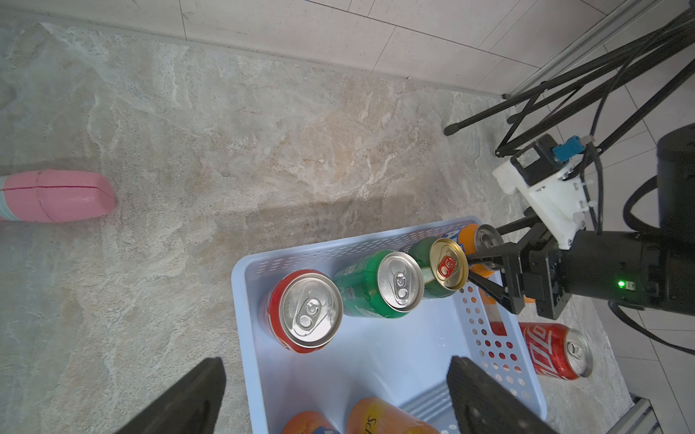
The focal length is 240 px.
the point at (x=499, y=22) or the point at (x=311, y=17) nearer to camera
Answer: point at (x=311, y=17)
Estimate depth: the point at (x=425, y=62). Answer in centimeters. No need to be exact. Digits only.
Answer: 49
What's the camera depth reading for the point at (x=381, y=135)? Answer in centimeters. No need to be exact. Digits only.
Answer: 42
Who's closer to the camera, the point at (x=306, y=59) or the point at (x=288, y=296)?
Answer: point at (x=288, y=296)
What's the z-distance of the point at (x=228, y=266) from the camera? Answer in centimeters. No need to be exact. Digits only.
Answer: 28
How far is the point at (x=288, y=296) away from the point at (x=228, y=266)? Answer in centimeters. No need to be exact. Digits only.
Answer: 13
